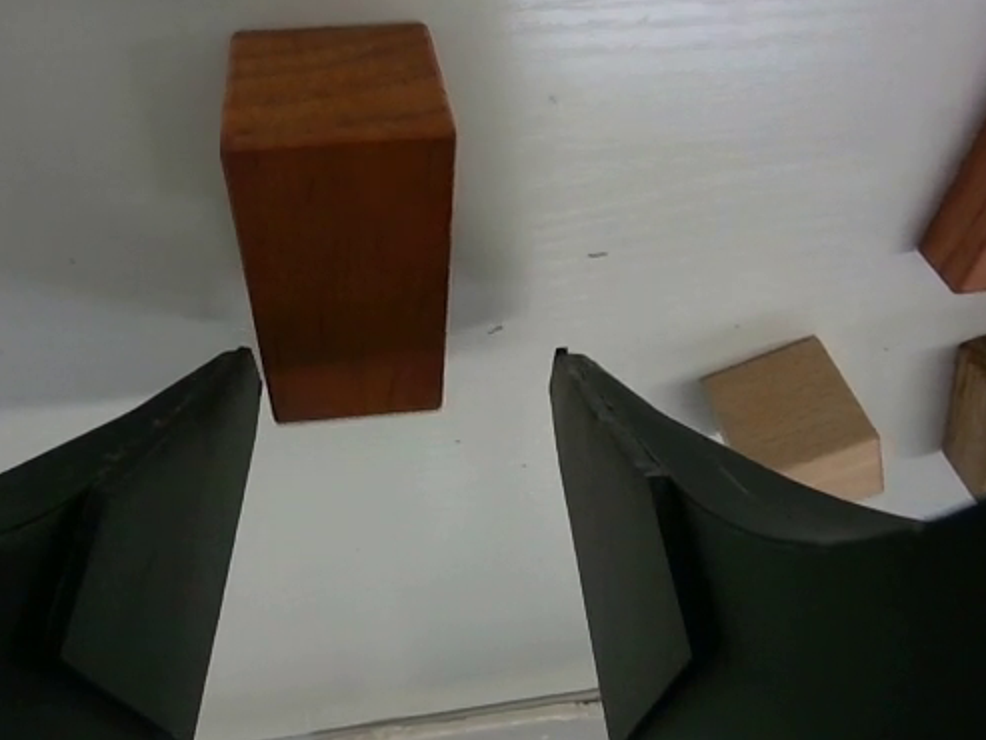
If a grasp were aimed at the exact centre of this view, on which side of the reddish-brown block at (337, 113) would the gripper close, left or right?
right
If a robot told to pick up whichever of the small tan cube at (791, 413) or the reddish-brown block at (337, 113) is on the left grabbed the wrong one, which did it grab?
the small tan cube
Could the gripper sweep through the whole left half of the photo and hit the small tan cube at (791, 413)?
no
